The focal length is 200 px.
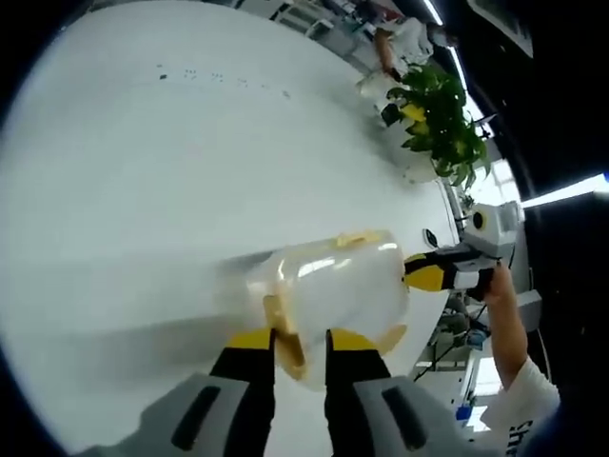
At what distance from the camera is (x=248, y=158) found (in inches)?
8.65

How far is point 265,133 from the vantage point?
24.6 centimetres

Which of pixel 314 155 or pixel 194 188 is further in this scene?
pixel 314 155

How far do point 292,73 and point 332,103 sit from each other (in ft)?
0.396

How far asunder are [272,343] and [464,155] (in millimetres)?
572

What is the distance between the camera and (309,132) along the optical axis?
0.307m

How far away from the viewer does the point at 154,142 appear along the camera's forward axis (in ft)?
0.490

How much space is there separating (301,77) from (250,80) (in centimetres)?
16.7

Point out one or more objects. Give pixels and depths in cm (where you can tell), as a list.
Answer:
- clear plastic food container (335,286)
- white table (170,161): 16.0 cm
- yellow latch (284,345): 11.4 cm
- person (396,37)
- potted green plant (433,109): 32.7 cm

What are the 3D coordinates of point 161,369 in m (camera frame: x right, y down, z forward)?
(-0.119, 0.113, 0.110)

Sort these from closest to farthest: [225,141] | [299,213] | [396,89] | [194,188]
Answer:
[194,188] → [225,141] → [299,213] → [396,89]

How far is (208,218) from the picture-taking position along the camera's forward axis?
17.6cm

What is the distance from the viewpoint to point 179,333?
13.2cm

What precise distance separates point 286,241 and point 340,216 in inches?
4.27

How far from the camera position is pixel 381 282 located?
7.09 inches

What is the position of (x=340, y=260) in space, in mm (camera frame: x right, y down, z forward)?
(30, 18, 152)

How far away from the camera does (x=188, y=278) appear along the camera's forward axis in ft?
0.496

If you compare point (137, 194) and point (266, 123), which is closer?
point (137, 194)
